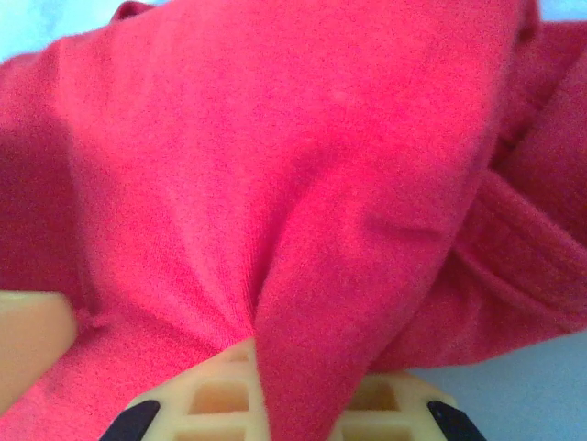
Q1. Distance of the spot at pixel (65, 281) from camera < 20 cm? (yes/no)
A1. yes

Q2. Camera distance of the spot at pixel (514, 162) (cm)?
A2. Roughly 8.3 cm from the viewpoint.

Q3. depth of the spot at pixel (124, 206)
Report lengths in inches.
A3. 4.4 in from the camera.

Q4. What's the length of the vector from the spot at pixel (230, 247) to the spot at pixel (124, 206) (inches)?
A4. Looks like 1.7 in.

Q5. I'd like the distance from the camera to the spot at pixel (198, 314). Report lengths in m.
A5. That's 0.097 m.

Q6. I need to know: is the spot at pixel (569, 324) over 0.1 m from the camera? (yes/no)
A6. no

